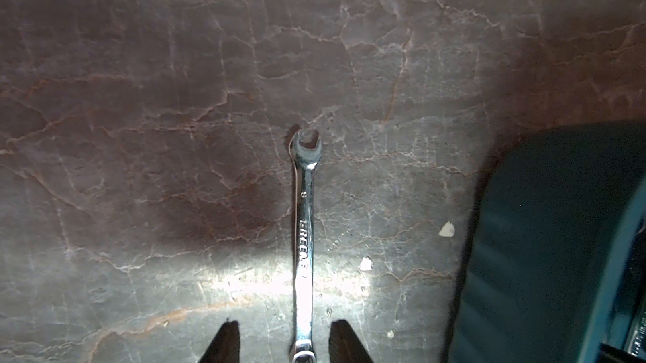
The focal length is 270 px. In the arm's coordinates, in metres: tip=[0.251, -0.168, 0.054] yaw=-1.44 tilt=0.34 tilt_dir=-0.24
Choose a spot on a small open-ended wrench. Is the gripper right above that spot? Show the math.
Small open-ended wrench: pixel (307, 157)
Spot straight below the gripper: (273, 271)
Gap right in the image ≈ 0.017 m
Gap up in the image ≈ 0.054 m
Image right, in the arm's axes = (cos(yaw), sin(yaw)) = (cos(-1.44), sin(-1.44)) = (0.130, -0.991)
Image up, in the arm's axes = (-sin(yaw), cos(yaw)) = (0.991, 0.130)
Move = gap right * image right + gap up * image up = 0.017 * (0.130, -0.991) + 0.054 * (0.991, 0.130) = (0.056, -0.010) m
Goal = tip + move = (0.251, -0.168) + (0.056, -0.010) = (0.307, -0.178) m
Distance to move = sqrt(0.056^2 + (-0.010)^2) = 0.057 m
Lined up (within 0.02 m)? 0.057 >= 0.02, so no
